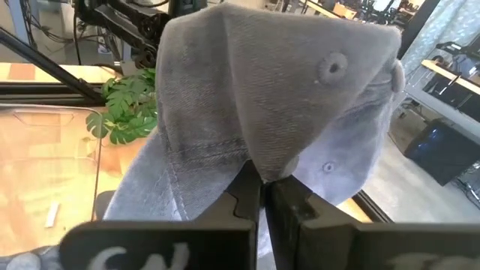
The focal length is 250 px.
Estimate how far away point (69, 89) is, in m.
0.556
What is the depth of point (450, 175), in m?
2.701
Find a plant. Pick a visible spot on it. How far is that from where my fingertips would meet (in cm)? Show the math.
Where the fingertips would meet: pixel (262, 177), depth ≈ 10.9 cm
Plant: pixel (129, 121), depth ≈ 48.0 cm
Ahead = object depth - fingertip depth = 48.0 - 10.9 = 37.1 cm
Right of the fingertips ≈ -22.5 cm
Down from the fingertips ≈ -4.8 cm
Straight-line distance = √(ahead² + right² + down²) = √(37.1² + (-22.5)² + (-4.8)²) = 43.7 cm
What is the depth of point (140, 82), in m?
0.513
